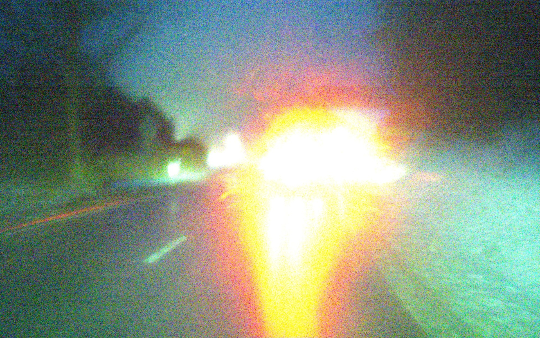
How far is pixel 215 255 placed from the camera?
14.1 meters

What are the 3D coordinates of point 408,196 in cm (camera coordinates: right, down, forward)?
(447, 97, 3065)

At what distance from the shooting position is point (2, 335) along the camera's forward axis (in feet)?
25.3

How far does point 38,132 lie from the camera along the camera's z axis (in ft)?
103

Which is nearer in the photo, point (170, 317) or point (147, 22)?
point (170, 317)

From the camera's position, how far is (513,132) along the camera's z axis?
27.0 metres

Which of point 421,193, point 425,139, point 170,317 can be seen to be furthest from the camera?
point 425,139

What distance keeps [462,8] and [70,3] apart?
1263cm

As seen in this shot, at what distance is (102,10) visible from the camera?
2925 cm

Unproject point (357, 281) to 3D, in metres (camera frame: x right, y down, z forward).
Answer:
(1.06, 1.37, 11.42)

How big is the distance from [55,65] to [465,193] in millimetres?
15047

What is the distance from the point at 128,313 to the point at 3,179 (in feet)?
65.9

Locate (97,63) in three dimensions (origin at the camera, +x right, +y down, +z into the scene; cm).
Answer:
(-632, -374, 3564)

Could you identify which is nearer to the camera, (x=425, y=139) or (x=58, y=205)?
(x=58, y=205)

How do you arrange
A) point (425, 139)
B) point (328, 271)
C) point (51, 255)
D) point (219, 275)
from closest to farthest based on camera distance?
point (219, 275) < point (328, 271) < point (51, 255) < point (425, 139)

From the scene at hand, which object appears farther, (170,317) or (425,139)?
(425,139)

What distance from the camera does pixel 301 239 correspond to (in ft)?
106

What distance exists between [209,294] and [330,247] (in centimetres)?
513

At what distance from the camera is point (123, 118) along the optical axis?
75805 mm

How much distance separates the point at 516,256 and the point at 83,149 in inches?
802

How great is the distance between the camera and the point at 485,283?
10.8 m

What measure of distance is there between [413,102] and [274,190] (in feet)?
87.8

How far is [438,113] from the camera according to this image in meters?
49.3
